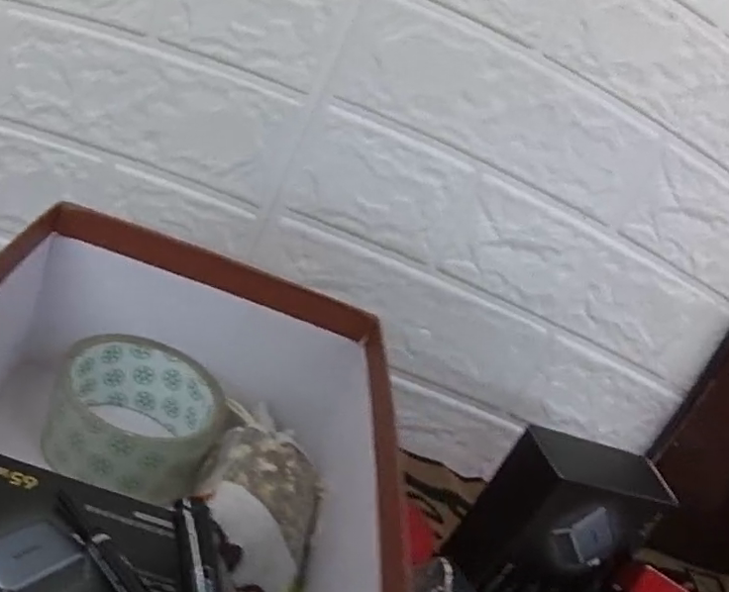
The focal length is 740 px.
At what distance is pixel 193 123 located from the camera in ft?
1.412

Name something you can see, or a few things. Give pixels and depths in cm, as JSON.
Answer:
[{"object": "brown box", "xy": [381, 475], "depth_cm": 29.8}, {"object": "white brick wall", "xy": [342, 30], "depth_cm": 41.1}]

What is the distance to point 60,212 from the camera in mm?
364

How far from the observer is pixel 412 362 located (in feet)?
1.647

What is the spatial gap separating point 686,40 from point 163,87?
317mm

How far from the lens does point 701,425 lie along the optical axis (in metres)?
0.507

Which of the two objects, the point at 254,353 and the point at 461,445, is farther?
the point at 461,445

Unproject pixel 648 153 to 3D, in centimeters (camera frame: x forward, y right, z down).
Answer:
(44.2, 17.9, -9.6)

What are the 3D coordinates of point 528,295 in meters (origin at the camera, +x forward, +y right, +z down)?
(0.482, 0.108, -0.003)

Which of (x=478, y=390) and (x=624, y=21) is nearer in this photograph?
(x=624, y=21)

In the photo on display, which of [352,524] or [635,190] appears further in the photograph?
[635,190]

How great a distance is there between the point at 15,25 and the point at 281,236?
0.707 ft

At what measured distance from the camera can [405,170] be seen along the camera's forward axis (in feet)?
1.469

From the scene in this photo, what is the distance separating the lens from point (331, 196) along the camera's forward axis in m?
0.453

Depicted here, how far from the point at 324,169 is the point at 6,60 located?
0.209 m

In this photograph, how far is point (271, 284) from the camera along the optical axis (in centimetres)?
38.8

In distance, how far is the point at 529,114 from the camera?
17.07 inches

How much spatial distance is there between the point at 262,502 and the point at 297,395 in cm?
10.8
